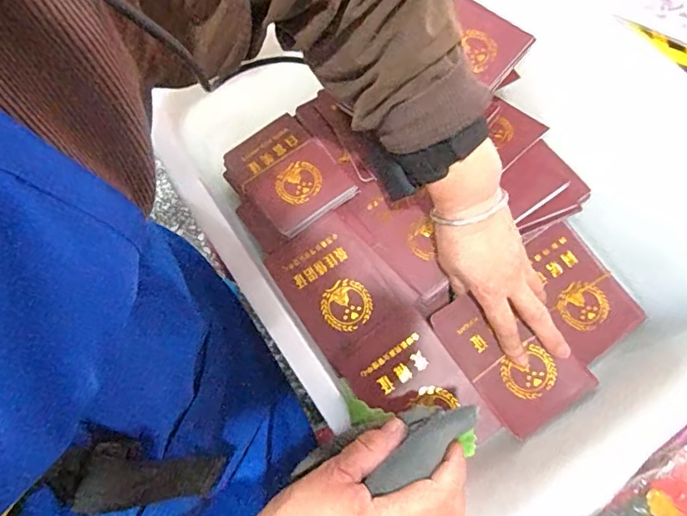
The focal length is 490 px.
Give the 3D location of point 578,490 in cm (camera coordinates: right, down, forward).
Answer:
(16.7, 16.6, 35.6)

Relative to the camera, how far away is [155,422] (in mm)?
314

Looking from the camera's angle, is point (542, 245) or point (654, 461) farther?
point (542, 245)

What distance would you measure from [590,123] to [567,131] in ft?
0.07

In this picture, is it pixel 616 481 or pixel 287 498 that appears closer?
pixel 287 498

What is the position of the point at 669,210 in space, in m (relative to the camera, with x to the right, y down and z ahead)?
(0.287, -0.041, 0.452)

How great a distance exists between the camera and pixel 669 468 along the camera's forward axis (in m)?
0.37

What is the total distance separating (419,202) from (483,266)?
0.347ft

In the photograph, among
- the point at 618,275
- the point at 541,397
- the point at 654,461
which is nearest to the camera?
the point at 654,461

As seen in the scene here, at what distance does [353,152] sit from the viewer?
511 millimetres

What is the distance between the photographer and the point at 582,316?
0.49 metres

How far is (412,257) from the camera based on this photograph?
0.47 m

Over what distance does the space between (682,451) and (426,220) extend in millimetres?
268

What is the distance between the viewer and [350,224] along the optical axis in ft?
1.56

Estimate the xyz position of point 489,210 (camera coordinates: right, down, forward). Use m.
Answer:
(0.113, -0.036, 0.391)

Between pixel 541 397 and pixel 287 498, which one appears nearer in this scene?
pixel 287 498

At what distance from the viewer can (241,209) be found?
0.49 metres

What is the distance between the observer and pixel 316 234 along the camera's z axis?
47.0cm

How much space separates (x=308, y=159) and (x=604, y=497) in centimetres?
37.7

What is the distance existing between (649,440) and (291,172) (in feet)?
1.22

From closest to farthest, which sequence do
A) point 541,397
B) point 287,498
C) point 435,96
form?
point 287,498 → point 435,96 → point 541,397

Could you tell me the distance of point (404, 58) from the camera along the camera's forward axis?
0.31m

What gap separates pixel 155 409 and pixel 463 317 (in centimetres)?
27.1
